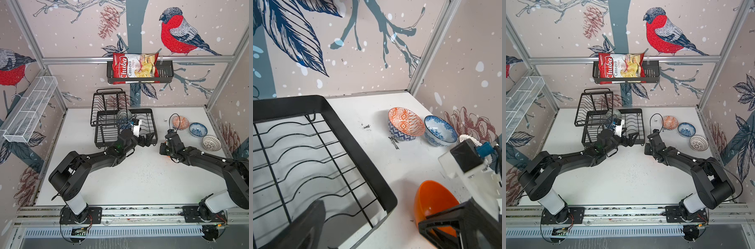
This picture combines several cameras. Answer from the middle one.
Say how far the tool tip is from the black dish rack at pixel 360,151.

About 19.4 centimetres

